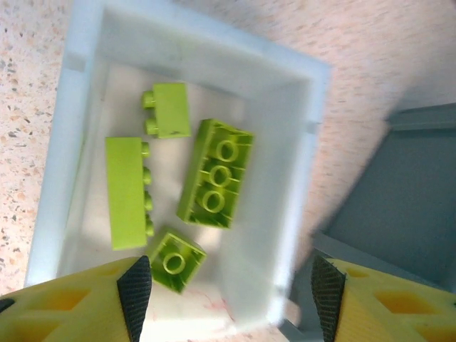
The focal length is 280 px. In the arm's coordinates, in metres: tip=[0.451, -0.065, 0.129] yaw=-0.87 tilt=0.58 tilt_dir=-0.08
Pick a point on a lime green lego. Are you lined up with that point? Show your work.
Lime green lego: pixel (222, 149)
Going straight down, the gripper lands at: (165, 207)
Gap right in the picture ~ 0.032 m
Gap up in the picture ~ 0.041 m
Picture right, in the arm's axes = (cos(yaw), sin(yaw)) = (cos(-0.87), sin(-0.87)) = (0.645, -0.764)
Picture up, in the arm's axes = (-sin(yaw), cos(yaw)) = (0.764, 0.645)
Move = gap right * picture right + gap up * picture up = 0.032 * (0.645, -0.764) + 0.041 * (0.764, 0.645) = (0.052, 0.002) m
Target = tip + move = (0.451, -0.065) + (0.052, 0.002) = (0.503, -0.063) m
Length of the move = sqrt(0.052**2 + 0.002**2) = 0.052 m
Lined up (within 0.02 m)? 0.052 >= 0.02, so no
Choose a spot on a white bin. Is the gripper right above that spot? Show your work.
White bin: pixel (249, 82)
Going straight down, the gripper lands at: (165, 207)
Gap right in the picture ~ 0.043 m
Gap up in the picture ~ 0.082 m
Picture right, in the arm's axes = (cos(yaw), sin(yaw)) = (cos(-0.87), sin(-0.87)) = (0.645, -0.764)
Picture up, in the arm's axes = (-sin(yaw), cos(yaw)) = (0.764, 0.645)
Move = gap right * picture right + gap up * picture up = 0.043 * (0.645, -0.764) + 0.082 * (0.764, 0.645) = (0.090, 0.020) m
Target = tip + move = (0.451, -0.065) + (0.090, 0.020) = (0.541, -0.045) m
Length of the move = sqrt(0.090**2 + 0.020**2) = 0.092 m
Lined up (within 0.02 m)? 0.092 >= 0.02, so no
